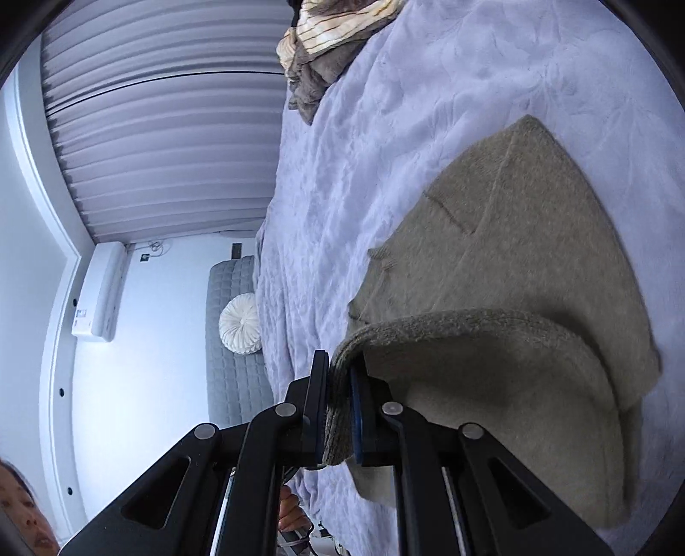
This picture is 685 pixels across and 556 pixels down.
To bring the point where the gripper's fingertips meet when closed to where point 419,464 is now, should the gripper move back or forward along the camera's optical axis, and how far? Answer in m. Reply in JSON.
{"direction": "back", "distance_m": 0.077}

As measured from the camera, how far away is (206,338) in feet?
4.956

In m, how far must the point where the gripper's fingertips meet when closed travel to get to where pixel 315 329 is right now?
0.508

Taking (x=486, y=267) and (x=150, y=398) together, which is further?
(x=150, y=398)

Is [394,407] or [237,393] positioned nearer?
[394,407]

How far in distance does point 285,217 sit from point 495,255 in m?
1.005

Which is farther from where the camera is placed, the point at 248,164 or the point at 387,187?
the point at 248,164

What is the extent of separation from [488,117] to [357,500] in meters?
0.607

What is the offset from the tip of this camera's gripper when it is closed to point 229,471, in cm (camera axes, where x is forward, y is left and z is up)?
(-7.0, 3.2, -1.6)

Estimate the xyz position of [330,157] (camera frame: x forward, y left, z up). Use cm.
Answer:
(41.2, 1.0, 22.9)

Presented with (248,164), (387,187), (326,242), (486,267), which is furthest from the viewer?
(248,164)

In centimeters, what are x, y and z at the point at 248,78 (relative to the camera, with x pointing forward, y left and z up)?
(108.1, 49.9, 121.4)

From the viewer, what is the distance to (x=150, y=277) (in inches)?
69.81

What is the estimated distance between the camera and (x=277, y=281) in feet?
4.023

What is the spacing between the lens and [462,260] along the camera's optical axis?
0.538ft

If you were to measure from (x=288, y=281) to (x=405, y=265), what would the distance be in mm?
797

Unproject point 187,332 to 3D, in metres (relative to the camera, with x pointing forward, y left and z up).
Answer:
(1.650, 1.057, -0.292)

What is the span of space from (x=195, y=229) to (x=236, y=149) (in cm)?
87.2

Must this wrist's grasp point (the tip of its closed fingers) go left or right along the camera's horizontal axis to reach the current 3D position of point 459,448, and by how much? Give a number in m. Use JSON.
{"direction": "right", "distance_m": 0.034}

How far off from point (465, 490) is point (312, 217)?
57.0 centimetres

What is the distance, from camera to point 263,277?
54.64 inches

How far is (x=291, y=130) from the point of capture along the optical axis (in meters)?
0.887

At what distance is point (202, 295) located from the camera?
1821 mm

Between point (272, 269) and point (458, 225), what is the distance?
3.935 feet

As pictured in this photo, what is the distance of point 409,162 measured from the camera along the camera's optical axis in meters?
0.199

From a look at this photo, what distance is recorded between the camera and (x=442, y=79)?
0.441 ft

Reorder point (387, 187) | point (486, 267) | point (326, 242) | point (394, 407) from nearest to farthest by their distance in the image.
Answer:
point (394, 407) < point (486, 267) < point (387, 187) < point (326, 242)
